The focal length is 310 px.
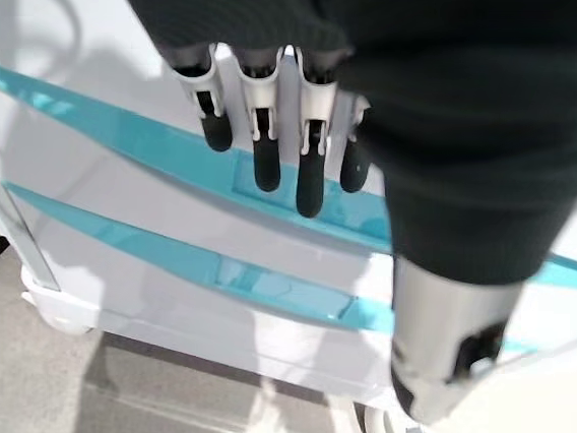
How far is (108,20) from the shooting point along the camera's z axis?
0.406 feet

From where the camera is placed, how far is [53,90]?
0.148 m

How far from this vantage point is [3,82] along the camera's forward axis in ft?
0.492

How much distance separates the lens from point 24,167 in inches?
7.26

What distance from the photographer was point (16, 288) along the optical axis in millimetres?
520

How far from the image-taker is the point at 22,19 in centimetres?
12.9

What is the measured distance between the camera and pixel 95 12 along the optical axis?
4.83 inches

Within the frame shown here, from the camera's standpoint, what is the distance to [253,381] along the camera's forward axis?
1.624 feet

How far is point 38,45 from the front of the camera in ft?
0.444

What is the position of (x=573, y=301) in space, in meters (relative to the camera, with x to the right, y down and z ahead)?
(0.145, 0.044, 0.158)
